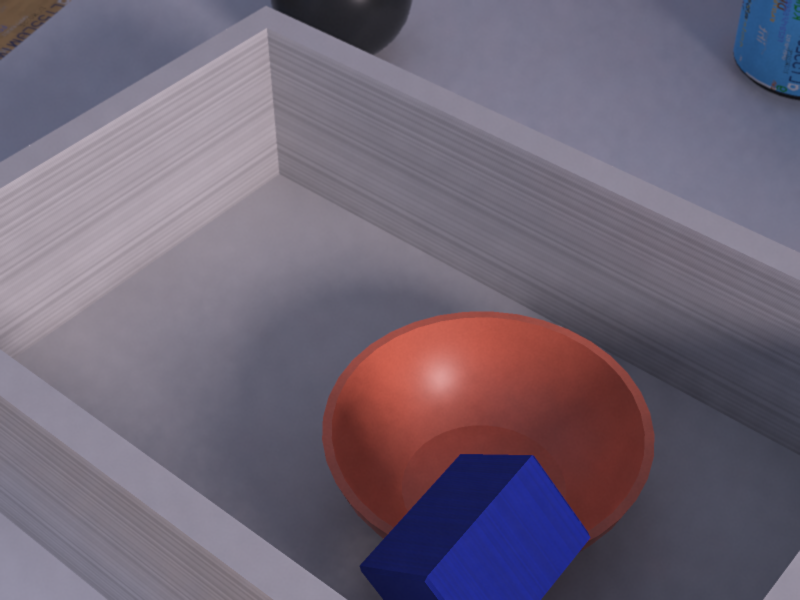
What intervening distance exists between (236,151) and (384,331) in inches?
4.01

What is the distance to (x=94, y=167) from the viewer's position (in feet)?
1.577

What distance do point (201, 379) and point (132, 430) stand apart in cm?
3.2

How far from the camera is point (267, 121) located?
548 millimetres

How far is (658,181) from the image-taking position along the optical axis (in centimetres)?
57.1

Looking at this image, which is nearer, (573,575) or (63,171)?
(573,575)

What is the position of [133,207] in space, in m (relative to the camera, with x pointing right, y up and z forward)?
(-0.101, 0.035, 0.507)

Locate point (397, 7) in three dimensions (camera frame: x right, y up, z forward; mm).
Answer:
(-1, 132, 605)

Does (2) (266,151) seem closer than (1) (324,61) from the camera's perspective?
No

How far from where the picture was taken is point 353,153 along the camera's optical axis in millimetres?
529

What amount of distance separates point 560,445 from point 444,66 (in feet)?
0.805

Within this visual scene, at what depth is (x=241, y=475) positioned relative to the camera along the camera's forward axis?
45.2 centimetres

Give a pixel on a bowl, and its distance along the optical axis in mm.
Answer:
(486, 408), 463 mm

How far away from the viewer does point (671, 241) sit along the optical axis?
1.448 ft

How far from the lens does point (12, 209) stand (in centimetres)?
45.8

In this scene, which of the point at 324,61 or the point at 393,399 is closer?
the point at 393,399

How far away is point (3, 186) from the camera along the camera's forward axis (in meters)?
0.450

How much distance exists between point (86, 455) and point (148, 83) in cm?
17.8
